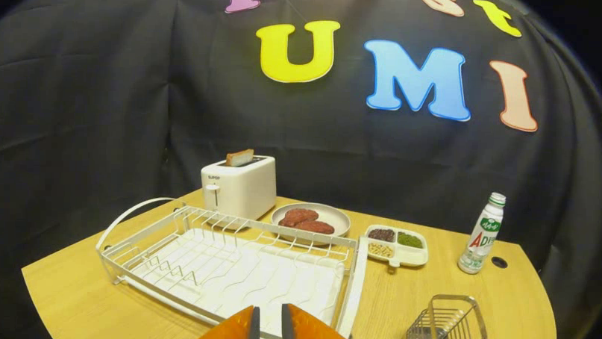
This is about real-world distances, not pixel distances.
**How much distance lies between the point at [424, 122] and the point at [66, 251], point to point? Reply in plain English.**
43 in

**the depth at the point at [66, 251]? Reply in plain English.**
The depth is 14 in.

**20 in — is the point at [211, 142] closer than that to the camera?**
nope

**Which one is more distant from the lens: the point at [442, 326] or the point at [448, 252]? Reply in plain English.**
The point at [448, 252], I'd say.

**For this image, determine the depth of the point at [424, 122]. Reply in plain English.**
The depth is 27 in.

**Check which of the point at [459, 108] and the point at [121, 301] is farther from the camera. Reply in plain English.**
My answer is the point at [459, 108].

